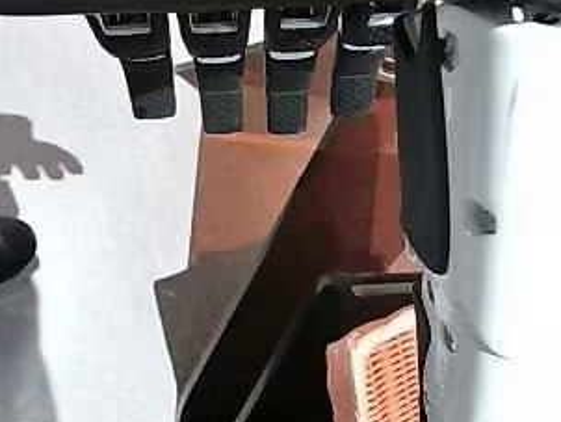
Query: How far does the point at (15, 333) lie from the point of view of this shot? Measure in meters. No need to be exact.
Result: About 0.57 m
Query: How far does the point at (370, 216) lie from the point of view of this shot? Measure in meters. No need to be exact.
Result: About 0.53 m
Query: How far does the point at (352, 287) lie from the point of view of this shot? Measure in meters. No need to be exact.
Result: About 0.41 m
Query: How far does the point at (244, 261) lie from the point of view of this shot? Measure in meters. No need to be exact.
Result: About 0.71 m
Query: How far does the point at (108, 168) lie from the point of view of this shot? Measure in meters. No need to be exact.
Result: About 0.62 m
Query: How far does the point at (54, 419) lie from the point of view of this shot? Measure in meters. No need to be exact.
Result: About 0.59 m
